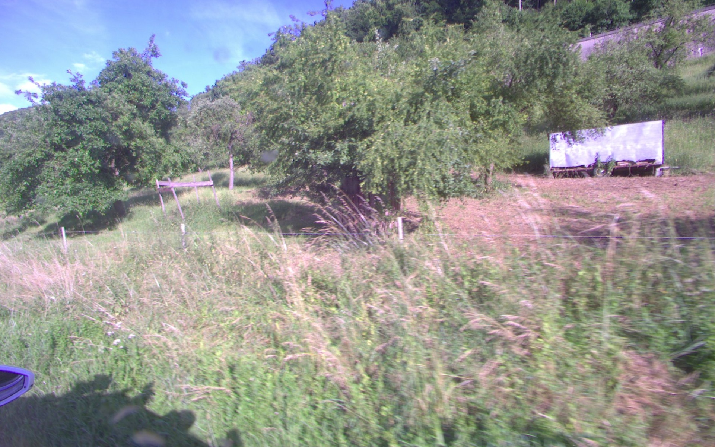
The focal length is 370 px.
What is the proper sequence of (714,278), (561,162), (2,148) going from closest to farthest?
(714,278) < (2,148) < (561,162)

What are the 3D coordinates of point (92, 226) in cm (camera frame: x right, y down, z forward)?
(-1345, -18, 1856)

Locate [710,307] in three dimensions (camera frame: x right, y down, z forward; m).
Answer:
(3.04, 0.64, 3.16)

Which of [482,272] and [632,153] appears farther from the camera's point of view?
[632,153]

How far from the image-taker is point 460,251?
8.91 m

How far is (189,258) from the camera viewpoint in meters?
6.83

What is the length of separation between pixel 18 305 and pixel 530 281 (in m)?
8.04

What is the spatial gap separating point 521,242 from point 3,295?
11071 mm

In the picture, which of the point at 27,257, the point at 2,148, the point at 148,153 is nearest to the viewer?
the point at 27,257

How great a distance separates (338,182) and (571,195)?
35.4 ft

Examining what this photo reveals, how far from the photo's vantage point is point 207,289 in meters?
5.76

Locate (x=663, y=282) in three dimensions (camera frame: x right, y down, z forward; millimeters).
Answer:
(2842, 464, 3398)

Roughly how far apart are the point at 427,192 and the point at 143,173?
16162 mm

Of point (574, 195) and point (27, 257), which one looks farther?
point (574, 195)

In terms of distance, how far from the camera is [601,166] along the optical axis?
728 inches

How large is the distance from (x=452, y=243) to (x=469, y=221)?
14.1 ft

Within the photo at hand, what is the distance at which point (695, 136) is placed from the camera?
814 inches

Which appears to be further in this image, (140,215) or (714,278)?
(140,215)

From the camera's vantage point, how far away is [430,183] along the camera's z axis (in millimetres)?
6895

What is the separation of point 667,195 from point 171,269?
51.8ft

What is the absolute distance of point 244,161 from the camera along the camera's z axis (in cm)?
3229

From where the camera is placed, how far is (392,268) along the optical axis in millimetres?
4624

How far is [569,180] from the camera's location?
60.3 ft
